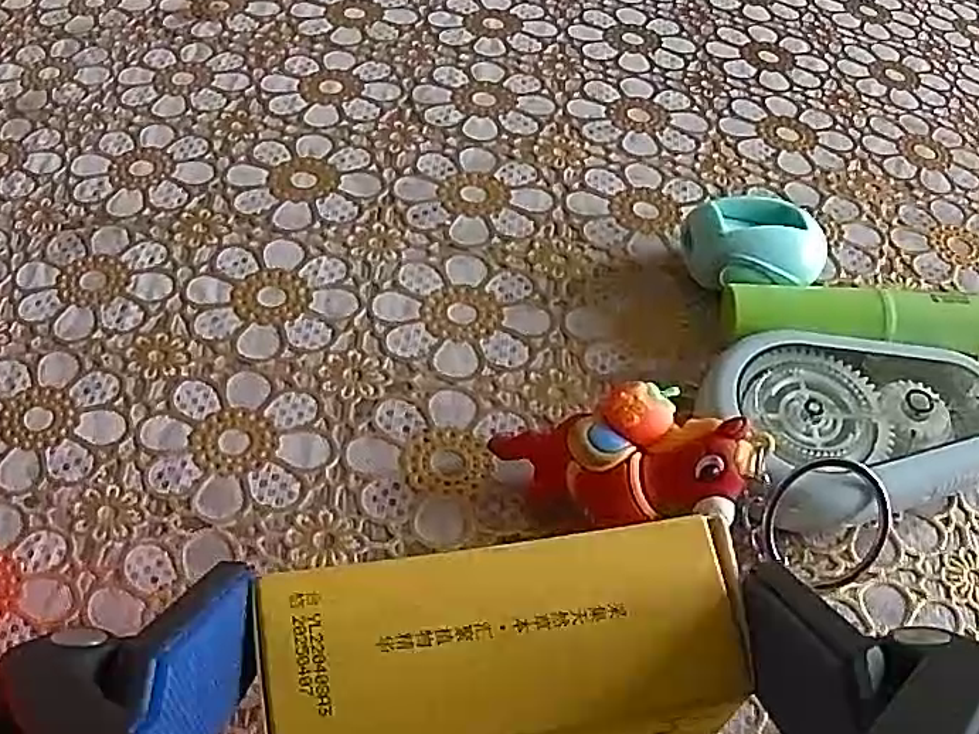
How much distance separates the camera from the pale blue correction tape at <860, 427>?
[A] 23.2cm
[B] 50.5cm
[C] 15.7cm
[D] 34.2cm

[A]

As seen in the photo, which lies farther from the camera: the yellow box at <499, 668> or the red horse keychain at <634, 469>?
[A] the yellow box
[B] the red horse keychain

[B]

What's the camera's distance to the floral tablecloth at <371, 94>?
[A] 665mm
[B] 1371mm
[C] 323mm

[C]

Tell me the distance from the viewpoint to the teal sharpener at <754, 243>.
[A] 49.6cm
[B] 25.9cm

[B]

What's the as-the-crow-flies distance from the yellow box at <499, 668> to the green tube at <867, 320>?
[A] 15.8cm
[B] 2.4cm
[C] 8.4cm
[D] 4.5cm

[A]

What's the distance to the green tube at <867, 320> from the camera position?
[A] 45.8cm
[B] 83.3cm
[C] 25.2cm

[C]

